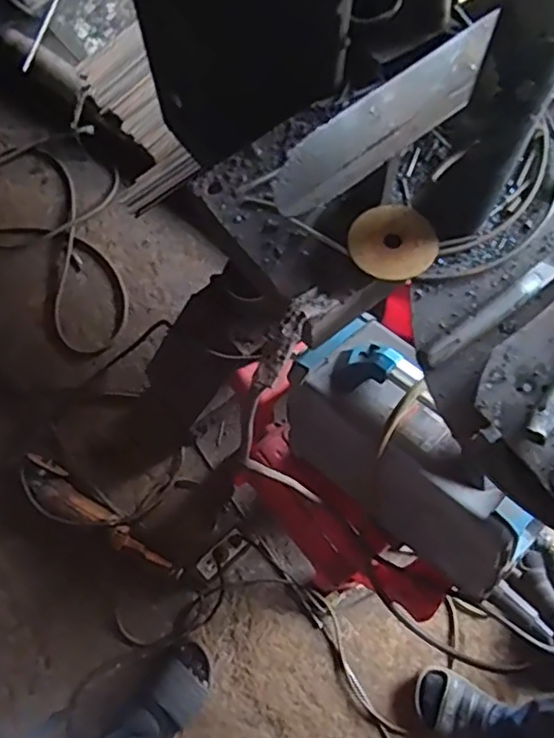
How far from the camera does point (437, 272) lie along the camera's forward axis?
54.4 centimetres

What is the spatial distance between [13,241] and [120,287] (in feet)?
0.910

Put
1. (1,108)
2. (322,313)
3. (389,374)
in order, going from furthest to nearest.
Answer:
(1,108) > (389,374) > (322,313)

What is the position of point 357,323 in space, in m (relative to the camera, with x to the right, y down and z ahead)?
(0.115, -0.064, 0.898)

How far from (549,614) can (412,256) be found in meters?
0.892

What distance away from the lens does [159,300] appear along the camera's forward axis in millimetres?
1405

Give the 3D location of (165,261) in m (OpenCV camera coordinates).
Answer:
(-0.250, -0.240, 1.422)

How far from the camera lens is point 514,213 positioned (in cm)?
55.5

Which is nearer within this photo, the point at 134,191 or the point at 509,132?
the point at 509,132

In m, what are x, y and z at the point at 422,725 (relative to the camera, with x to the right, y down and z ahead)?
(0.274, 0.672, 1.157)

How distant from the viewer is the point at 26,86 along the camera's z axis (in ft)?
5.120

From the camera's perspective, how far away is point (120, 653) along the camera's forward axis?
1205 millimetres

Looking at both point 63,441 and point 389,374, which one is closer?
point 389,374

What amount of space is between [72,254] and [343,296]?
1.043 meters

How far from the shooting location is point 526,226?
0.552 m

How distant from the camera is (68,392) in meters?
1.356

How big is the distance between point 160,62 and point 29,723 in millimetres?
1146

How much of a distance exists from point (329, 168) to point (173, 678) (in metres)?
0.998

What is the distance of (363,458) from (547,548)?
306 mm

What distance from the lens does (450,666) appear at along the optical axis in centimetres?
118.2

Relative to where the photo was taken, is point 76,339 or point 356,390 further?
point 76,339

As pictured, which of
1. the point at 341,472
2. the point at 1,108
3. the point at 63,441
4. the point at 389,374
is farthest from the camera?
the point at 1,108

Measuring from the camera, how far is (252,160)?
60.8 centimetres
